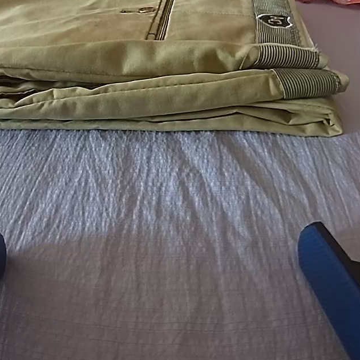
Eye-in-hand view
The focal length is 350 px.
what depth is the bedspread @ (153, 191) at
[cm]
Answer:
13.8 cm.
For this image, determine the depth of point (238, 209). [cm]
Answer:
13.2 cm.
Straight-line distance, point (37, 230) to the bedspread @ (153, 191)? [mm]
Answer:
47 mm.
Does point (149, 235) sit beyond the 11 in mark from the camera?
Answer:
No.
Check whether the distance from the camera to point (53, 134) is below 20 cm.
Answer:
Yes.
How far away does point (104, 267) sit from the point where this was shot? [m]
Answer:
0.113 m.
